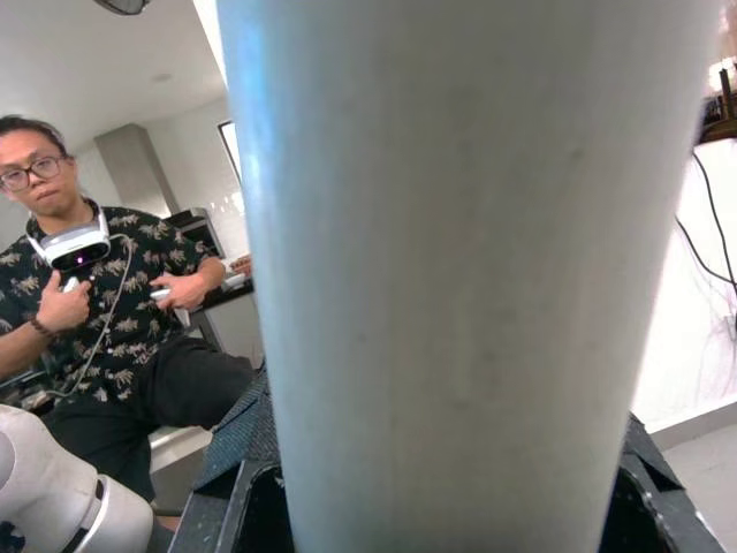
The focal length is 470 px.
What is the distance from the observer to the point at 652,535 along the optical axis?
6.1 centimetres

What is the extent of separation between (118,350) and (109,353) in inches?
0.68

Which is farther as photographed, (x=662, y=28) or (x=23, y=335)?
(x=23, y=335)

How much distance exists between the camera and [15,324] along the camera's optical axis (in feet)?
3.34

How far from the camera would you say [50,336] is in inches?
38.81

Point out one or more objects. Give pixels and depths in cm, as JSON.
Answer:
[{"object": "seated person", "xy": [104, 311], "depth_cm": 105.9}]

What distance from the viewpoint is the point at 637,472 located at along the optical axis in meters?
0.07

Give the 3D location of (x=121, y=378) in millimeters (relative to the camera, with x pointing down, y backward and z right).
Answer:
(242, -1059, -570)

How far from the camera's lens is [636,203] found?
0.145 feet

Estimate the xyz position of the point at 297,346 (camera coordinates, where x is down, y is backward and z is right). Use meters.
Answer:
(0.009, -0.054, -0.009)

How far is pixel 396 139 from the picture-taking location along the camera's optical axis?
42 mm

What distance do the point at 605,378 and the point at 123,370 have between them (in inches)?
46.90

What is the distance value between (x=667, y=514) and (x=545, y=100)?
5.7 cm

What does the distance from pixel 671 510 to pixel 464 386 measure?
38 millimetres

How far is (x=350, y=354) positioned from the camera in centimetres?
5.1

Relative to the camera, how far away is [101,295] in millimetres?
1060

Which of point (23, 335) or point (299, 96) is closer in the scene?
point (299, 96)
